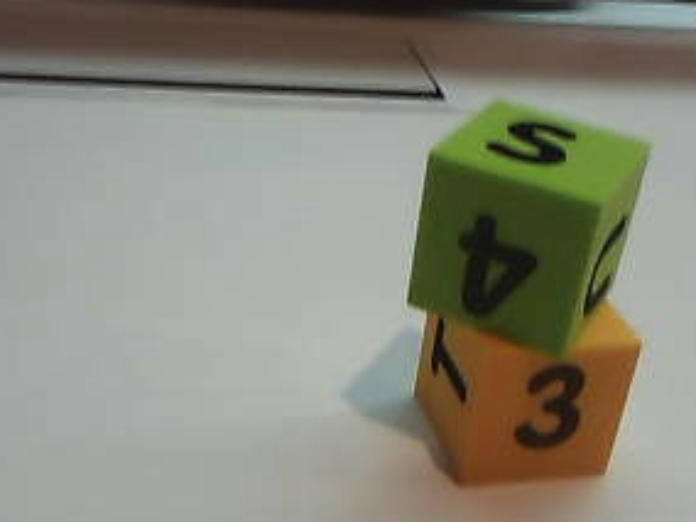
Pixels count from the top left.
Operator: For this image, is the camera closer to pixel (140, 182) or not, when compared with pixel (604, 447)? True or false?
Robot: false
Operator: For this image, is the camera closer to pixel (466, 211) or not, when compared with pixel (322, 246)? True or false?
Robot: true
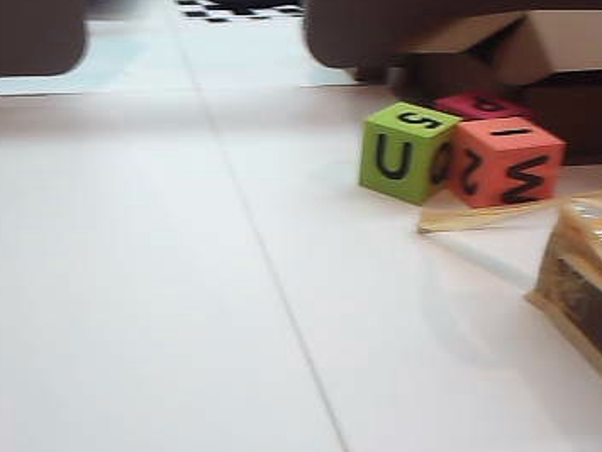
Operator: For this image, is the camera closer to pixel (161, 14) or not, when compared with pixel (197, 280)? True or false?
Robot: false
Operator: For this image, is the camera closer to pixel (153, 143) or not, when compared with pixel (440, 285)? True or false?
Robot: false
